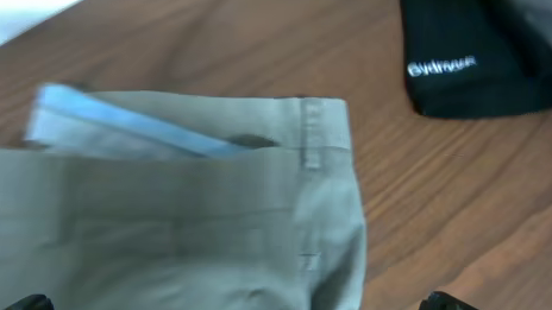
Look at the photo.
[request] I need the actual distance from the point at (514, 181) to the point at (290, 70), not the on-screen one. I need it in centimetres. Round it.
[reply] roughly 17 centimetres
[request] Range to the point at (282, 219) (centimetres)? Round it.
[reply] roughly 22 centimetres
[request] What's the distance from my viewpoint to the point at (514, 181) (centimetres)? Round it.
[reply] roughly 27 centimetres
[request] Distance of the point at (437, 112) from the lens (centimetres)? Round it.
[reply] roughly 28 centimetres
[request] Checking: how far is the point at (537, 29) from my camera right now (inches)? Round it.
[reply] roughly 11 inches
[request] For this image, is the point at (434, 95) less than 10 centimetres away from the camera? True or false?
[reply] false
